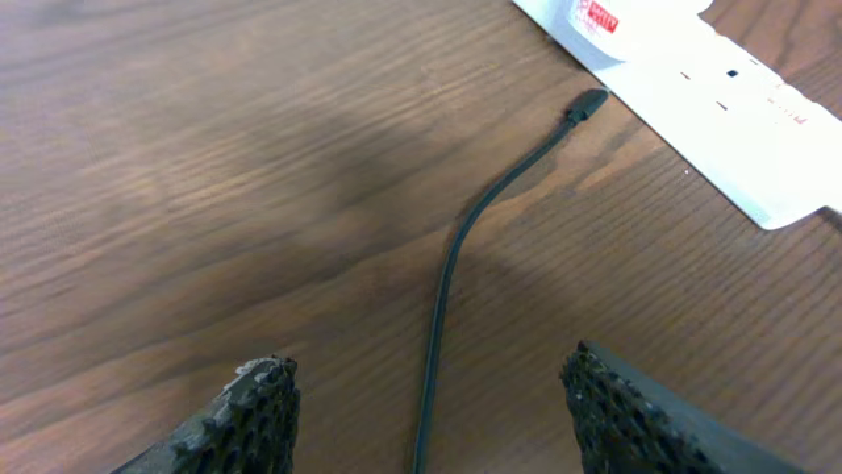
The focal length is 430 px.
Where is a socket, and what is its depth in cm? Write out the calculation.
Location: (696, 86)
Endpoints: (654, 131), (735, 43)
Apparent size = √((735 - 654)² + (131 - 43)²) = 120 px
Physical size ≈ 6.0 cm
Distance = focal length · physical size / apparent size = 430 · 6.0 / 120 = 21.5 cm
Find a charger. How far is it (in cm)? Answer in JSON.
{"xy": [453, 257], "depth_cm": 18.9}
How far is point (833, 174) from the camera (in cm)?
19.2
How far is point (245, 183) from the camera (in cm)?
20.5
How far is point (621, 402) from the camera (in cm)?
6.9
